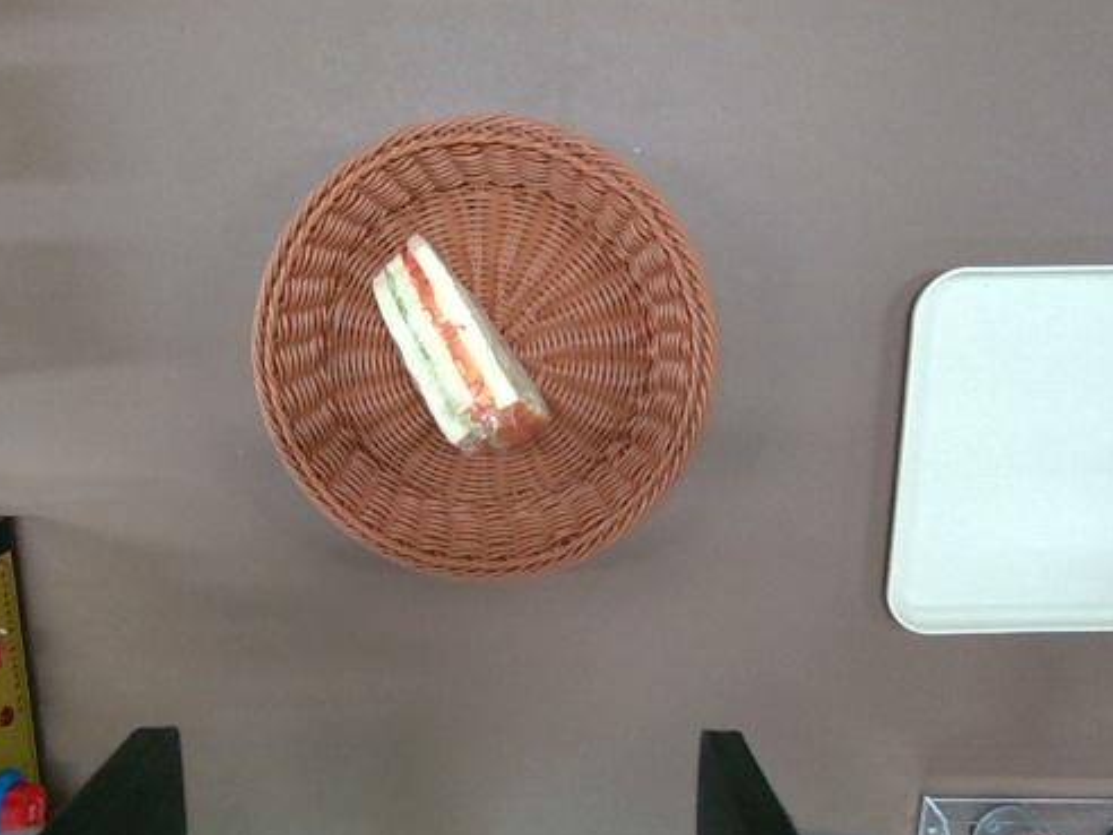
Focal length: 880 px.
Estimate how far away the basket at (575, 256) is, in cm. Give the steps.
Actual size ≈ 28.8 cm
Edges: (298, 211), (670, 482)
Size in pixels = √((670 - 298)² + (482 - 211)²) = 460 px
Distance = focal length × actual size / size in pixels = 880 × 28.8 / 460 = 55.1 cm
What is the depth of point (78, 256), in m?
0.595
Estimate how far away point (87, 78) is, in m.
0.567
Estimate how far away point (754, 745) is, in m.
0.680
